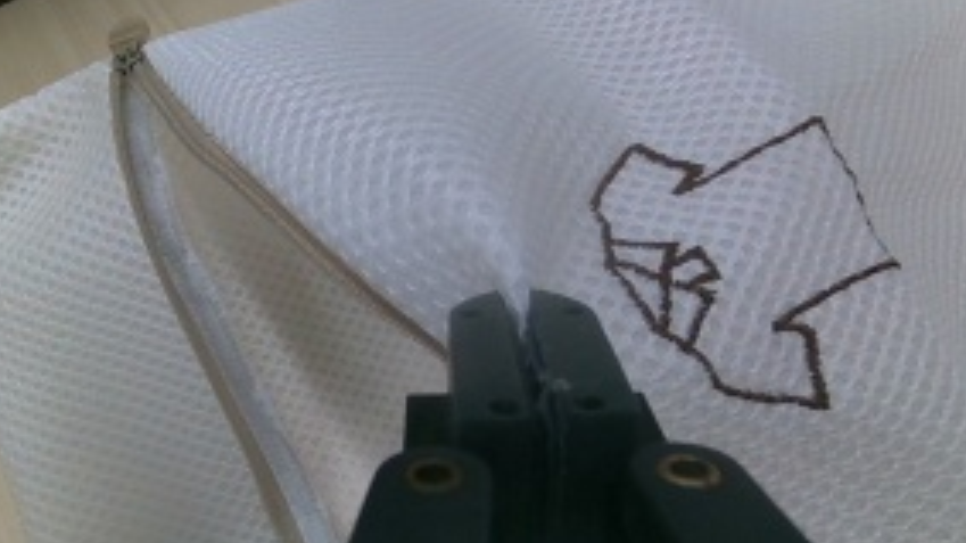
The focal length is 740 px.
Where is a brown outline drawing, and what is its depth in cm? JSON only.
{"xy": [732, 268], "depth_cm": 17.3}
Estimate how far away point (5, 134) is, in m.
0.18
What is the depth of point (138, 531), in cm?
16.5
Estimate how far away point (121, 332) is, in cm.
17.2
